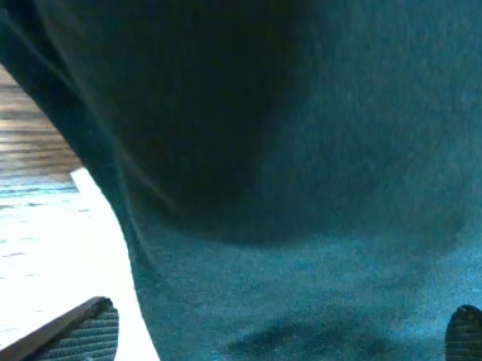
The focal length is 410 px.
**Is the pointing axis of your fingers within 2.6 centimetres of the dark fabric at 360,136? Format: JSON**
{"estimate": false}

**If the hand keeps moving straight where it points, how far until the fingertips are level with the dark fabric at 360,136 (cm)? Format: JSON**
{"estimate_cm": 3.4}

